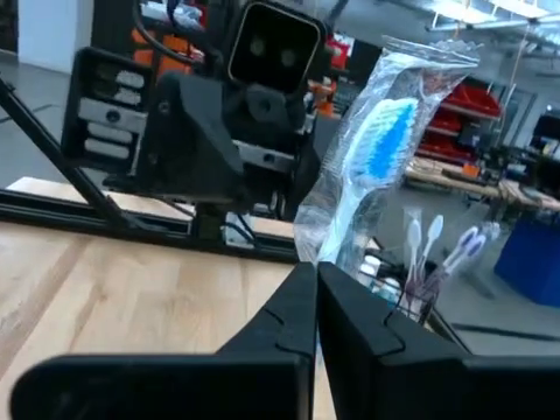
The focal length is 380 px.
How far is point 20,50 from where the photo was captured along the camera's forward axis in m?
4.750

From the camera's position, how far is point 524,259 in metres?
3.053

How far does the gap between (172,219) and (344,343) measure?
24.65 inches

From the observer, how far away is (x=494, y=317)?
8.318 feet

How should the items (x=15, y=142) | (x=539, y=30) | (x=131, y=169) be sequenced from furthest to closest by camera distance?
(x=539, y=30), (x=15, y=142), (x=131, y=169)

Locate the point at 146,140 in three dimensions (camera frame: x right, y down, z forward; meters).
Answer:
(-0.063, -0.033, 0.176)

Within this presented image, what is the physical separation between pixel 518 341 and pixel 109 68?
2.817 meters

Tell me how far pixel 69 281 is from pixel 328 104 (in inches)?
83.89

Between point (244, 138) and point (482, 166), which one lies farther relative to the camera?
point (482, 166)

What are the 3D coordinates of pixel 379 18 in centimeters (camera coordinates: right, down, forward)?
(127.0, -244.9, 476.2)

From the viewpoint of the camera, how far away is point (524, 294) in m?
3.011

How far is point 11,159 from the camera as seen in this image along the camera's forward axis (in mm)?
2689

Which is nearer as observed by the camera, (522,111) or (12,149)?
(12,149)

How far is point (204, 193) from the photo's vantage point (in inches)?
5.75

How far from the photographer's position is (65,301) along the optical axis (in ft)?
1.458

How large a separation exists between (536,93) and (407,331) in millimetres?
6163

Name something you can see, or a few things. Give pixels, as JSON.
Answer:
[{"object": "wrapped toothbrush", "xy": [324, 251]}, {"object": "clear wrapper", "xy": [369, 152]}]

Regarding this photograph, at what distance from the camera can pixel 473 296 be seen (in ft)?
9.063
